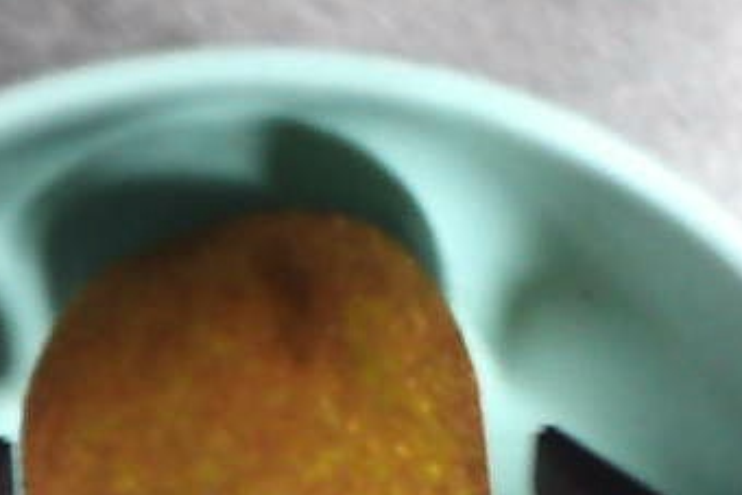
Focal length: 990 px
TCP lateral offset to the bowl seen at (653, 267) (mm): 46 to the right
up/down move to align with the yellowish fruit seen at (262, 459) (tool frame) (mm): 16 up
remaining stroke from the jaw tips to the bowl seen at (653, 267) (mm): 11
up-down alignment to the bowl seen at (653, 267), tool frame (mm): 21 up
